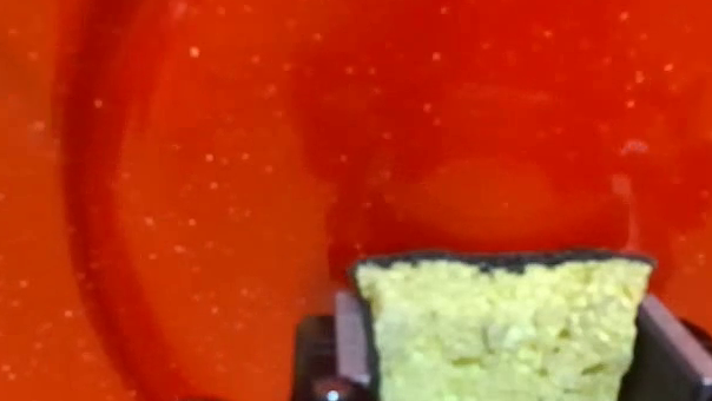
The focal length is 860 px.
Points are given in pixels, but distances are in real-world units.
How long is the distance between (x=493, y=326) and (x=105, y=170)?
7.6 centimetres

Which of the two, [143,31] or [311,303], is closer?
[143,31]

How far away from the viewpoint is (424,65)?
0.148 meters

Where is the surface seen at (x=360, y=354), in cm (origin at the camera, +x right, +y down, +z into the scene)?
(0.1, 2.5, 13.9)

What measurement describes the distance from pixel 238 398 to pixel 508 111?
3.33 inches

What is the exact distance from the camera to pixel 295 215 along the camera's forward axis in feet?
0.536

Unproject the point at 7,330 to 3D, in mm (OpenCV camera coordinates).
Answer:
(-69, 26, 168)

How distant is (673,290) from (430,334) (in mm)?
52

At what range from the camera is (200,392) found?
7.26 inches

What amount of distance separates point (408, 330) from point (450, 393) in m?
0.015

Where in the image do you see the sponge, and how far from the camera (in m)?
[499, 393], 0.150 m

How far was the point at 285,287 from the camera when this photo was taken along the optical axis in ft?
0.561

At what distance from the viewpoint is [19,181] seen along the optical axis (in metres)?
0.154

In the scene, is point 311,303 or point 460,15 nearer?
point 460,15

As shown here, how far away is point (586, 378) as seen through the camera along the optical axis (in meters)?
0.148

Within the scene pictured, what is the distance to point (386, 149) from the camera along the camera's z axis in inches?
6.15

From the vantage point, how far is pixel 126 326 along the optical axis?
0.174 m

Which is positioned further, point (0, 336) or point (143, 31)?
point (0, 336)
